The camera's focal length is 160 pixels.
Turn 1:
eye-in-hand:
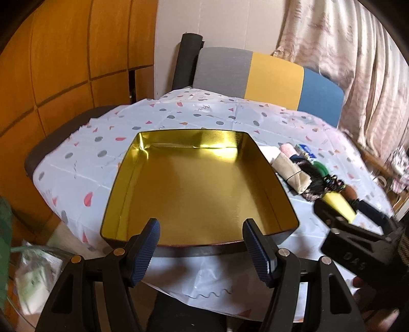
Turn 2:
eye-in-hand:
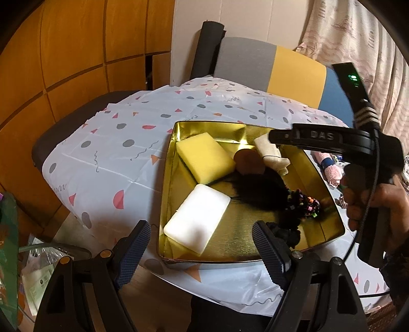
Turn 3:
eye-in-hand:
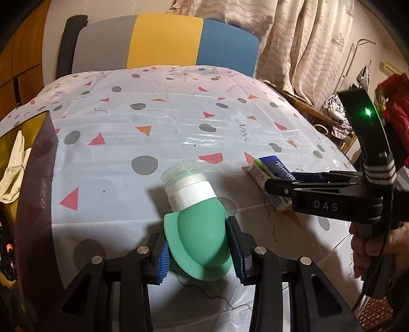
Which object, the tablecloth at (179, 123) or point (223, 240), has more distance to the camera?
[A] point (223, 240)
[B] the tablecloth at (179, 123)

B

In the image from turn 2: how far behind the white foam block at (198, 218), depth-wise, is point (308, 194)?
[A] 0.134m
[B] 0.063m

B

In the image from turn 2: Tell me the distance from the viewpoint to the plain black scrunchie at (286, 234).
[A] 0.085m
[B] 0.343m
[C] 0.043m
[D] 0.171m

D

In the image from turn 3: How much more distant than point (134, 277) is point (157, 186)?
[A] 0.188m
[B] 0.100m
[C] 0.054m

B

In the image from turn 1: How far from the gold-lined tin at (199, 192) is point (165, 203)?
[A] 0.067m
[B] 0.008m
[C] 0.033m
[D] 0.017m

A

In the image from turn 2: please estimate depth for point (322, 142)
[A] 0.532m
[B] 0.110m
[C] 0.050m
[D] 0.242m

B

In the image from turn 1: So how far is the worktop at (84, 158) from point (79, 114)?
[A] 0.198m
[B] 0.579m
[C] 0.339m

B

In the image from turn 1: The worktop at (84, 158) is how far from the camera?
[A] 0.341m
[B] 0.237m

A

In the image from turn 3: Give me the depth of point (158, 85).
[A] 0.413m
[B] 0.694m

A

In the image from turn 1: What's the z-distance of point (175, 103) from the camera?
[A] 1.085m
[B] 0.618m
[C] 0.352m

B

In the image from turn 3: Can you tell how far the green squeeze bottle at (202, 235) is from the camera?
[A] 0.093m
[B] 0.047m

A

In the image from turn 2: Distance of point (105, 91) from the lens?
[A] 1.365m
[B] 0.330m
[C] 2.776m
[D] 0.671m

D

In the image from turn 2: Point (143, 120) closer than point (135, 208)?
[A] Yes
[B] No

B

